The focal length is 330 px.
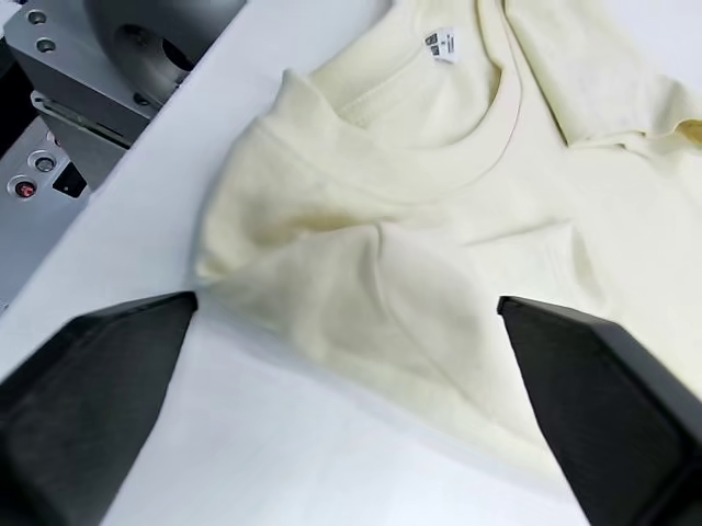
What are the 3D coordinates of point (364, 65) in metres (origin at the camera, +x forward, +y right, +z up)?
(0.121, 0.005, 0.078)

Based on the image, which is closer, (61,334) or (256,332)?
(61,334)

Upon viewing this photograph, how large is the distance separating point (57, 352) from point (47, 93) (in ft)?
0.919

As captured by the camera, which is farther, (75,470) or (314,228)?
(314,228)

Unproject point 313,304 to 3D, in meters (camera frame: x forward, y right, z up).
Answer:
(0.093, -0.010, -0.006)

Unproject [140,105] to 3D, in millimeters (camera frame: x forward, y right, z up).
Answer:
(218, -137, 115)

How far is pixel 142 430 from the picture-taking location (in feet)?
0.247

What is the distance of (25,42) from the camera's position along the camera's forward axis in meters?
0.201

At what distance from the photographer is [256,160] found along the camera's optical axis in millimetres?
99

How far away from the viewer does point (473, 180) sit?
13.3cm

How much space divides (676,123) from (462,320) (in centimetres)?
20.9

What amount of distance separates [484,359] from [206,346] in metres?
0.082

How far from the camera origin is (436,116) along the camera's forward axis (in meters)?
0.133

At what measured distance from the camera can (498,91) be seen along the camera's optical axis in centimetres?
15.1

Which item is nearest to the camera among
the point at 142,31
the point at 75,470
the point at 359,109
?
the point at 75,470

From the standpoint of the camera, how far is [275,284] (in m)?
0.092

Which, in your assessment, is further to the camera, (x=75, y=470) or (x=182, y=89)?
(x=182, y=89)

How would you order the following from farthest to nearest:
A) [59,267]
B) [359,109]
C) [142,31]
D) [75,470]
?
[142,31] > [359,109] > [59,267] > [75,470]

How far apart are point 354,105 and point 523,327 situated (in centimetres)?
9.0

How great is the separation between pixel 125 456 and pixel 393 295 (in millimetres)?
73

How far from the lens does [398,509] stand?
3.88 inches

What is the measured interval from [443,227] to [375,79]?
0.060 meters

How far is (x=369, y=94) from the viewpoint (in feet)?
0.392
